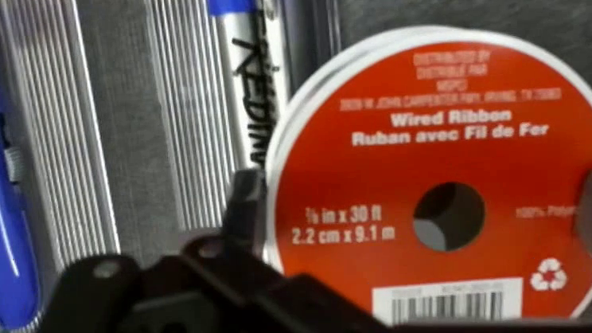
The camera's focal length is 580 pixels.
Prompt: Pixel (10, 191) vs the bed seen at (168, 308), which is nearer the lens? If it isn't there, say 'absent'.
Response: absent

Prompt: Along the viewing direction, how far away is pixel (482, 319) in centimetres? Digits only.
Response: 16.6

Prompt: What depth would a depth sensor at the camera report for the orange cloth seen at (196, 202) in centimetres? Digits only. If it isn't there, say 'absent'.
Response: absent

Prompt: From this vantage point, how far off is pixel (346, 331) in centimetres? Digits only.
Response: 8.8

